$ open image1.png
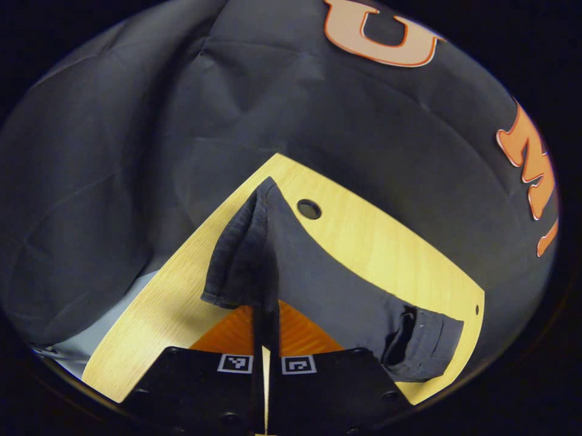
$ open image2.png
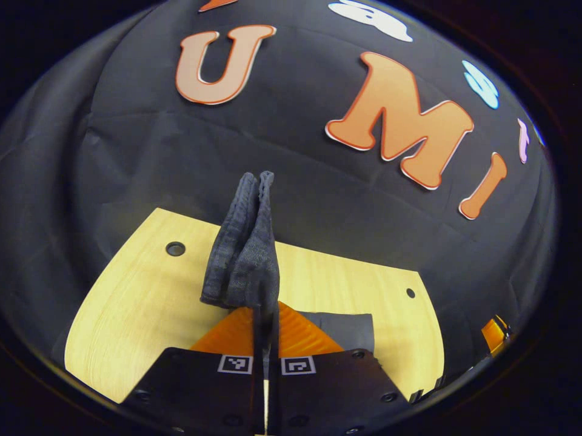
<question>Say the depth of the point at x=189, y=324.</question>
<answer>12.0 inches</answer>
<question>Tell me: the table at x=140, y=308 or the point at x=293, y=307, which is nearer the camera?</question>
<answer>the table at x=140, y=308</answer>
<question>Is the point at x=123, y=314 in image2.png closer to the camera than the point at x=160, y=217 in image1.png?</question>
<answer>yes</answer>
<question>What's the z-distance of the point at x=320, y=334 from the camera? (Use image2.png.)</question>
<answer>3.7 inches</answer>
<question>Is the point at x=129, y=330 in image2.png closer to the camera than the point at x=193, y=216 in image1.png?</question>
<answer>yes</answer>
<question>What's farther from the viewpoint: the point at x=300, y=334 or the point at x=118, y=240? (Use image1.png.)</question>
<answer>the point at x=118, y=240</answer>
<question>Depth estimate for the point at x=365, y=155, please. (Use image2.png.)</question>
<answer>17.2 inches</answer>
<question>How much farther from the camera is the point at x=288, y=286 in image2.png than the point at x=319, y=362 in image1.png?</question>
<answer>17.8 inches</answer>
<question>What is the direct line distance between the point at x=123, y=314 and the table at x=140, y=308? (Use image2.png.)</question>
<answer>1.9 inches</answer>
